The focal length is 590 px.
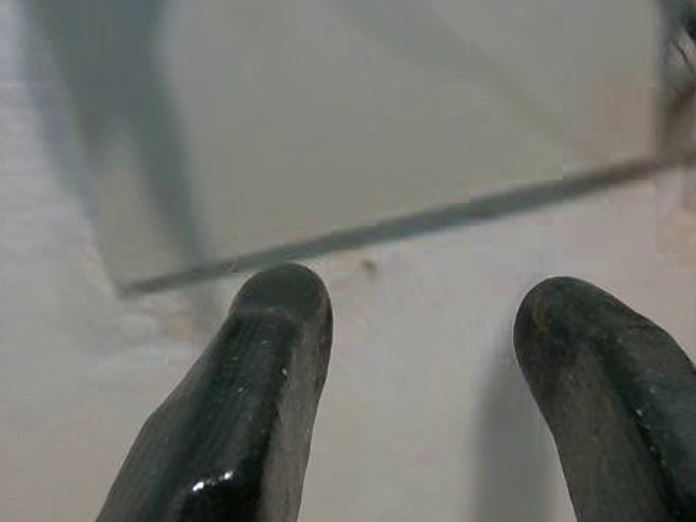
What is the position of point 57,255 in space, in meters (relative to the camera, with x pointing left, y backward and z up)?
(0.094, -0.197, 0.002)

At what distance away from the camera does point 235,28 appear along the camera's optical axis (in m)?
0.181

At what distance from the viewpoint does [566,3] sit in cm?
20.1

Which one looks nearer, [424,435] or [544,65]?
[544,65]

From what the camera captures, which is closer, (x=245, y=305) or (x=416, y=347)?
(x=245, y=305)

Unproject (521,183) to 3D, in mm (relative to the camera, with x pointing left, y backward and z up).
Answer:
(-68, -227, 30)

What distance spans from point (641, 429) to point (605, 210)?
20.4 cm

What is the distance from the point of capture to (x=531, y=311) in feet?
0.324

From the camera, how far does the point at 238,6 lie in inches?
7.02

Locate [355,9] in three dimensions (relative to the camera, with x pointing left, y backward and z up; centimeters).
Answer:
(-0.3, -18.6, 8.0)

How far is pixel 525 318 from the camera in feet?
0.328

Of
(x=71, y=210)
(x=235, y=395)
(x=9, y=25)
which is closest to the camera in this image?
(x=235, y=395)

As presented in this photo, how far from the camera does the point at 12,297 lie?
7.85 inches

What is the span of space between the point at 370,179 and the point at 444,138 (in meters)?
0.030

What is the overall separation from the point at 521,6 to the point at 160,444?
0.618ft

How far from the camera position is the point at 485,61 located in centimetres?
20.2

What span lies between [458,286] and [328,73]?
0.102 meters

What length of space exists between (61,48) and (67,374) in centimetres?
11.0

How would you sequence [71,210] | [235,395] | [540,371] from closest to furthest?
[235,395]
[540,371]
[71,210]

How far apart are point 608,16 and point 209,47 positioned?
0.461ft

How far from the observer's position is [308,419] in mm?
87

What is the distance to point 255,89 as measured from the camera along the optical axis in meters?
0.189
